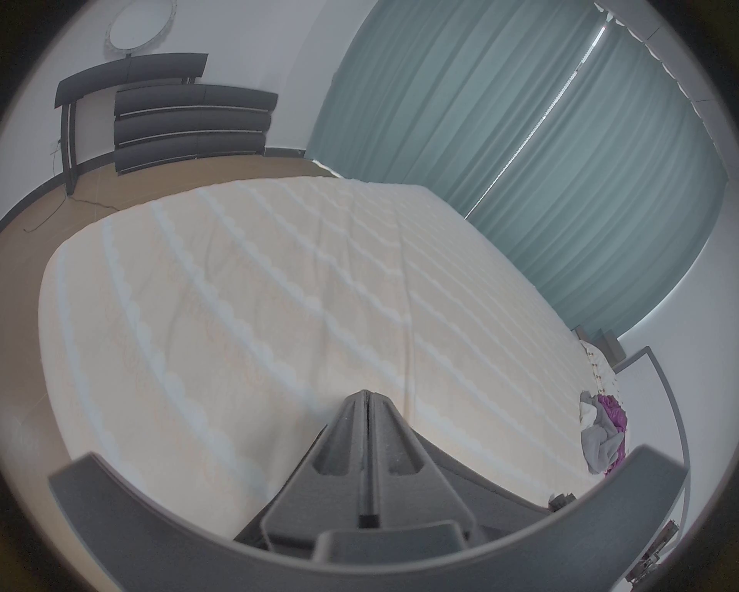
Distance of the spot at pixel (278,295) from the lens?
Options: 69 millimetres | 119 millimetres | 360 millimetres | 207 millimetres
207 millimetres

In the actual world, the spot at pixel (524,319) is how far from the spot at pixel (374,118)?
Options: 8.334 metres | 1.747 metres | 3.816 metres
1.747 metres

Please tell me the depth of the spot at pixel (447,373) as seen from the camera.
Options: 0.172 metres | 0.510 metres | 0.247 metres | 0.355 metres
0.247 metres

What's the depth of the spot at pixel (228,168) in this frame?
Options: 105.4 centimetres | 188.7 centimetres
105.4 centimetres

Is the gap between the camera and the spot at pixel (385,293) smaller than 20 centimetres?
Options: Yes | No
No

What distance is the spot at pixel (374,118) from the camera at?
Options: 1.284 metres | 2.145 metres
1.284 metres

